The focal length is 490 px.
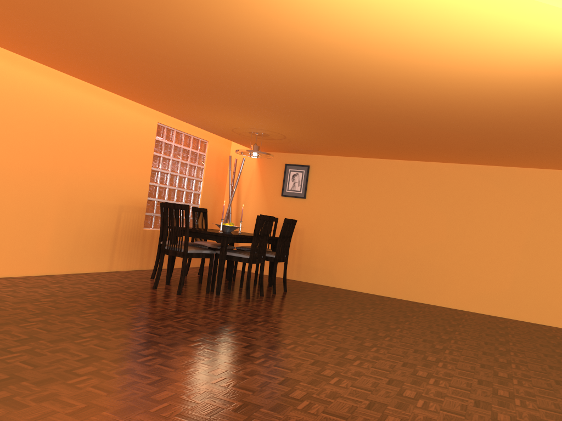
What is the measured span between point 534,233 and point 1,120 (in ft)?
17.7

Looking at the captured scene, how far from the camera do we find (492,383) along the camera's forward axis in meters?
2.74

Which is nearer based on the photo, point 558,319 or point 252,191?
point 558,319

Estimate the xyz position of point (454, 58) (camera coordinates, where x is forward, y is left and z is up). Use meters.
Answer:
(2.54, -0.91, 0.79)

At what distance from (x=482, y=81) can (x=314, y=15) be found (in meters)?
1.19

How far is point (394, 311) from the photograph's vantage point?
4.91m

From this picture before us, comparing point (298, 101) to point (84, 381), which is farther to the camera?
point (298, 101)

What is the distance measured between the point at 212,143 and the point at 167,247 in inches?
101

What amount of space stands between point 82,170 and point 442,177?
13.3 feet

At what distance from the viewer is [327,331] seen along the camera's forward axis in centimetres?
355

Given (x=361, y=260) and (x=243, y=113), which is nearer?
(x=243, y=113)

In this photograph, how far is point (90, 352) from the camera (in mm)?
2385

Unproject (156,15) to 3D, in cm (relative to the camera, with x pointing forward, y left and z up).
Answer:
(247, 63, 99)

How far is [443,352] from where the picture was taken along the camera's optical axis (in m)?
3.35

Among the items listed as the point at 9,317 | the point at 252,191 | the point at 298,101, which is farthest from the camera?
the point at 252,191

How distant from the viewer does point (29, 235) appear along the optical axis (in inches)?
167

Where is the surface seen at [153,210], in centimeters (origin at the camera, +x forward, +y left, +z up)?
(573, 150, 0)

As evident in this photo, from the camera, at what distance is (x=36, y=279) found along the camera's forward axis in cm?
414

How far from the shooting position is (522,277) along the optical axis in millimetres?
5446

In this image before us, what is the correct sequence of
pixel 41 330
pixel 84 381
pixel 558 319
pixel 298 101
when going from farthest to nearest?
pixel 558 319
pixel 298 101
pixel 41 330
pixel 84 381

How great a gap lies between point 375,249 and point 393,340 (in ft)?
8.73

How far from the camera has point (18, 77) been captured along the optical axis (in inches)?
157

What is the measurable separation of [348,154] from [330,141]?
791 mm
